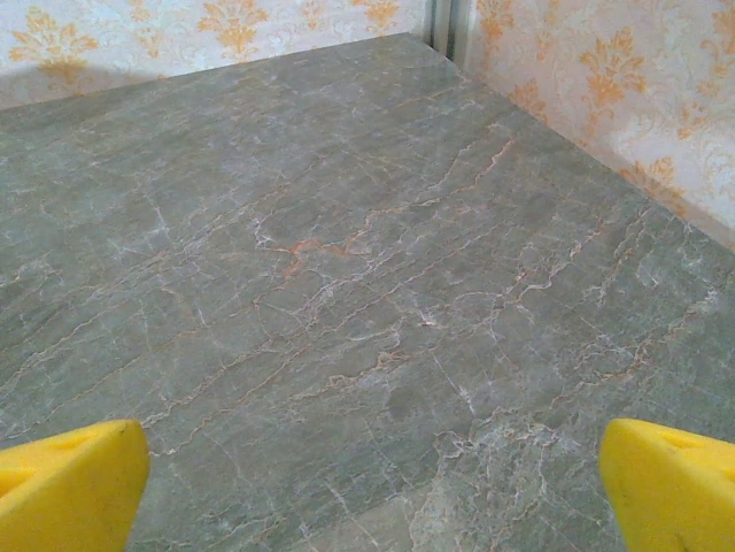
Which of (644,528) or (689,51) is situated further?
(689,51)

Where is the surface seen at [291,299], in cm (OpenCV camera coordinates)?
(-3.9, 1.3, 21.7)

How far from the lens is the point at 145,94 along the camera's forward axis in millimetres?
372

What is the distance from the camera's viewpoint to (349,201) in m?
0.269

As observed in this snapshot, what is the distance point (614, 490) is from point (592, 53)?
33.6 cm

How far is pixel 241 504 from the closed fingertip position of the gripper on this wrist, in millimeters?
88

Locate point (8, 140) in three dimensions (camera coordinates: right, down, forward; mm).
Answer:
(-264, -95, 323)

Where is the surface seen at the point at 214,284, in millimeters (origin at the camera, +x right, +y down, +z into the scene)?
(-79, 6, 224)

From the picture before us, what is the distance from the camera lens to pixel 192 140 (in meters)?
0.320

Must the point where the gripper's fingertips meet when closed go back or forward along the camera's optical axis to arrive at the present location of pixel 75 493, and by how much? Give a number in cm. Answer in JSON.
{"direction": "back", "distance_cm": 2.0}

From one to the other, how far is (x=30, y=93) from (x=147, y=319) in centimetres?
28.4

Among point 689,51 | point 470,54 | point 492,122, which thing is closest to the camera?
point 689,51

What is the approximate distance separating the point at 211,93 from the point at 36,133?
131 millimetres

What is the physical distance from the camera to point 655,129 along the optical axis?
0.990 ft

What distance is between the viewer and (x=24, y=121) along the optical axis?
0.343 metres

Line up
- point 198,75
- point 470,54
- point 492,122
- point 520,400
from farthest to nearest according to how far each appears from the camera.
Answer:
point 470,54 > point 198,75 > point 492,122 > point 520,400

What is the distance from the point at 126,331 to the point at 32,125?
24.1cm

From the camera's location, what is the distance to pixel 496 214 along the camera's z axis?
0.851 ft

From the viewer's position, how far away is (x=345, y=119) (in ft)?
1.110

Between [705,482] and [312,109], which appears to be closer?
[705,482]

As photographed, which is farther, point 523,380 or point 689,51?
point 689,51

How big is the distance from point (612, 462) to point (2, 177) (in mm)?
368

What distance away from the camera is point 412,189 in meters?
0.276

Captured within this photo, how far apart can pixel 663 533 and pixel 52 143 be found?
397 mm

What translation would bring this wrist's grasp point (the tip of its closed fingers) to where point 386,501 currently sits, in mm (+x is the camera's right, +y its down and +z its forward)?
(5, 44, 61)

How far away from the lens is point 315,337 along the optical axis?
0.202 meters

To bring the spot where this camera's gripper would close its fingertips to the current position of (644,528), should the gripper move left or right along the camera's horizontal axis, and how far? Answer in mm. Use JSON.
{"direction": "right", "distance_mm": 49}
